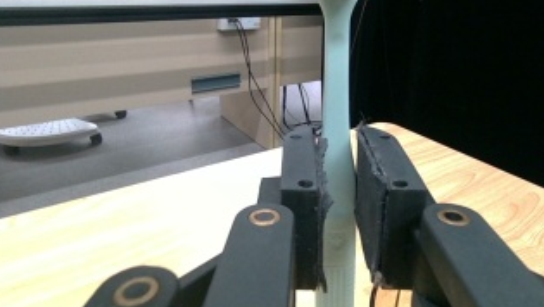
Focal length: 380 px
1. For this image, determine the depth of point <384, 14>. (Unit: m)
1.428m.
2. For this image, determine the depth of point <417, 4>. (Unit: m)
1.303m.
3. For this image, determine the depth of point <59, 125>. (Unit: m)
1.899m.
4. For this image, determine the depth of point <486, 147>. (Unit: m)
1.170m.
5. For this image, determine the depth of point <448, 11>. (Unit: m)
1.197m.
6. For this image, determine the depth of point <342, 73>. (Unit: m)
0.095m.
